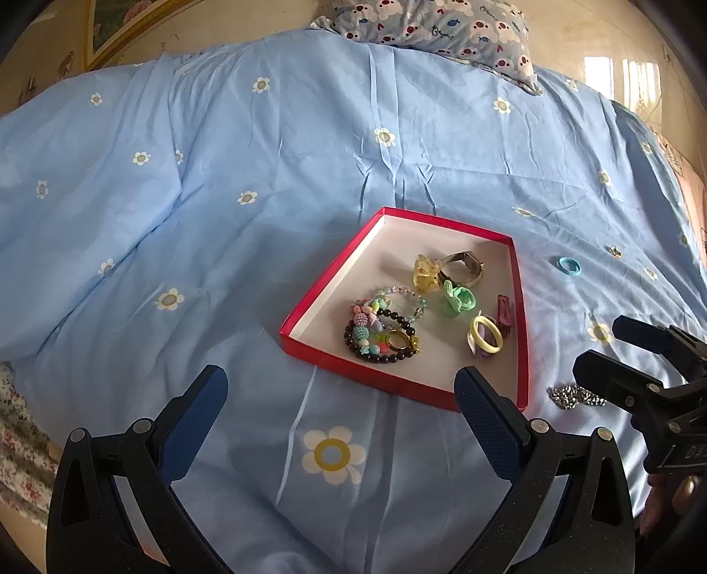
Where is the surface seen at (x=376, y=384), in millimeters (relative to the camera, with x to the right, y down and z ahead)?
(29, 74, 205)

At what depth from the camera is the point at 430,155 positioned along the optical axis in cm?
51.1

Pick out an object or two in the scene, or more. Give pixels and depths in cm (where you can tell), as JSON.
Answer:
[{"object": "silver chain", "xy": [574, 396]}, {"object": "red tray", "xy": [328, 284], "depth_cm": 29.0}, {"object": "blue hair band", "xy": [568, 266]}, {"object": "bedspread", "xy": [264, 176], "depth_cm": 56.6}]

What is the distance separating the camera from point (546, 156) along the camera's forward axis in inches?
17.55

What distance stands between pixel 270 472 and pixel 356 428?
2.92 inches

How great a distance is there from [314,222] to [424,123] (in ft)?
1.115

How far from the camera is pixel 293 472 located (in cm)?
16.3

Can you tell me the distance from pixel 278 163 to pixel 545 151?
0.635m

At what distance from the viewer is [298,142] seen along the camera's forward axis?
1.761 ft

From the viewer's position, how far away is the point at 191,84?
0.517 m

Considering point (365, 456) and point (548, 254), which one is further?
point (548, 254)

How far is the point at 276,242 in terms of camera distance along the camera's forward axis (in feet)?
1.370

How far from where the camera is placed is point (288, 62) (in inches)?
18.25

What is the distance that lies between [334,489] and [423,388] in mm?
97

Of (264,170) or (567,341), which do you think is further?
(264,170)

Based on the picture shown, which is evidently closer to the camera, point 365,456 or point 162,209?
point 365,456

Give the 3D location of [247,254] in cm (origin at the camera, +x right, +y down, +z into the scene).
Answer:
(-14.3, -5.5, 40.1)

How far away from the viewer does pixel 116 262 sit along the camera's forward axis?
0.426 metres
